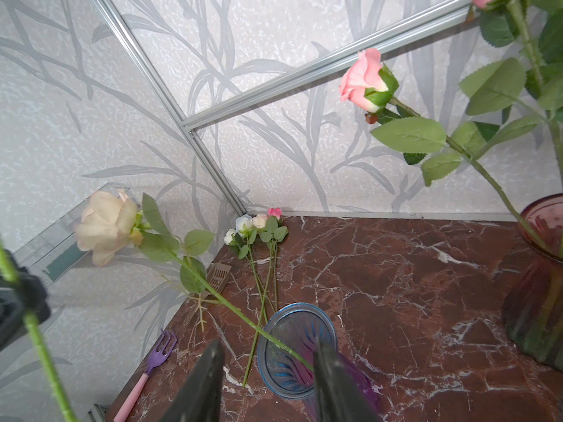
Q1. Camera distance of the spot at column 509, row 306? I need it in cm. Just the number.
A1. 36.3

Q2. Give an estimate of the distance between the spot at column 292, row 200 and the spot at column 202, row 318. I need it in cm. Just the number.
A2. 45.5

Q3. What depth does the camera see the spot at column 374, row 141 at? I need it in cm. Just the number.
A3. 58.0

